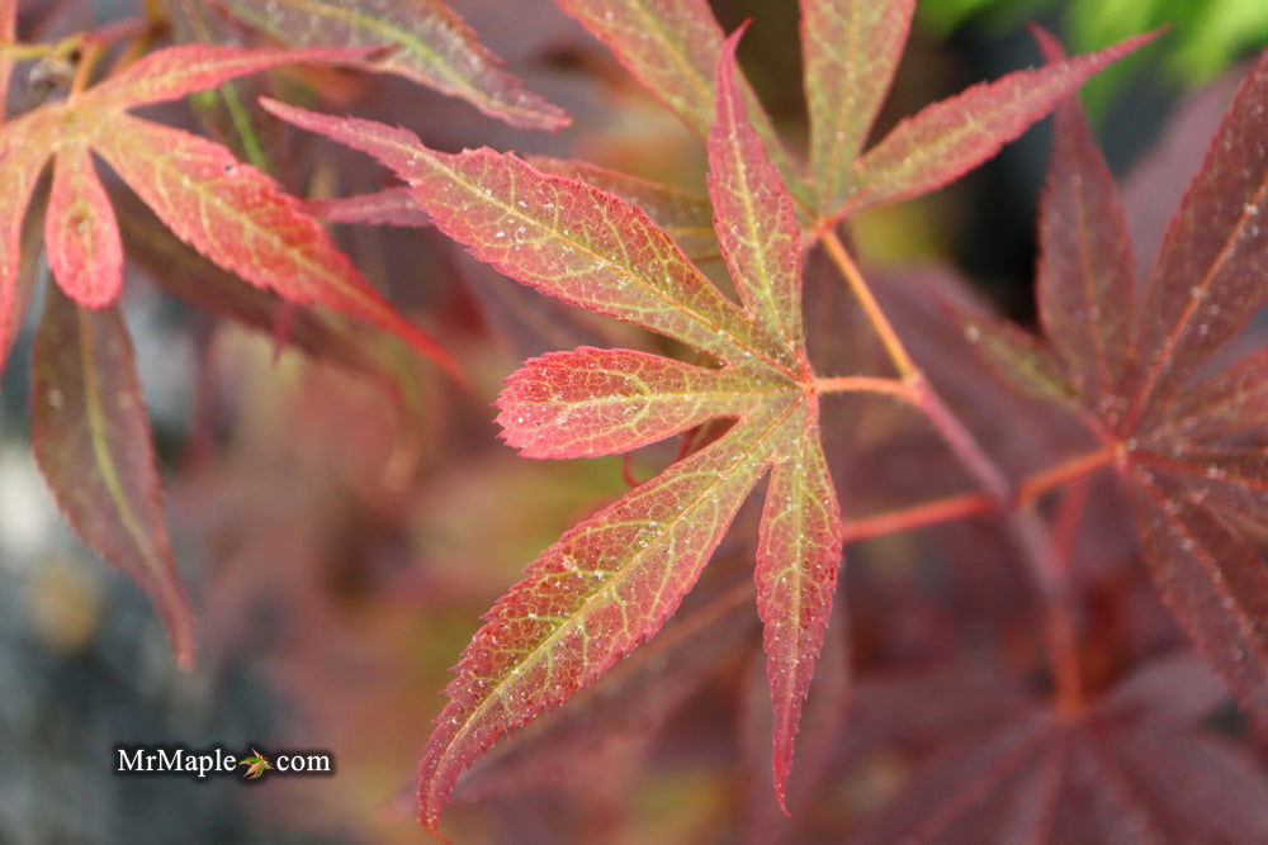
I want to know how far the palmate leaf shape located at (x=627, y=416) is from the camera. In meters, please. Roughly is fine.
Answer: 0.12 m
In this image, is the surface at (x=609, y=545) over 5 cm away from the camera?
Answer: yes
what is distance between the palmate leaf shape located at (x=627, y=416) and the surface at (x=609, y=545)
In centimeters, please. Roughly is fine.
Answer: 1 cm
